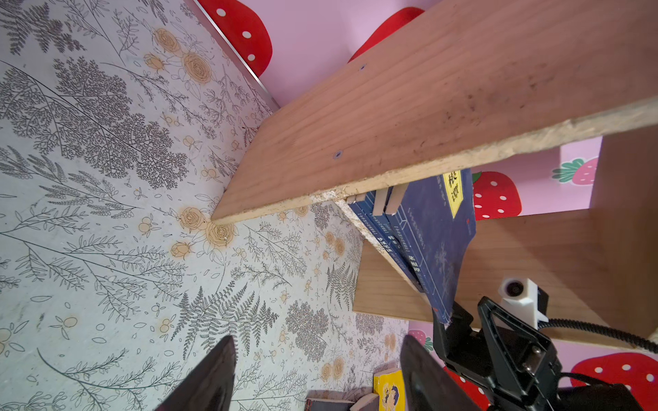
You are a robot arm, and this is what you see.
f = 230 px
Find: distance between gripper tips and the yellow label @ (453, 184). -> about 249 millimetres
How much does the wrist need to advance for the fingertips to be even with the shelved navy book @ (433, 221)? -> about 138 millimetres
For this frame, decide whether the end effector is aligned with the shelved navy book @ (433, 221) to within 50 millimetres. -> no
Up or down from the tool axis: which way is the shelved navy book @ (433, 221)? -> down
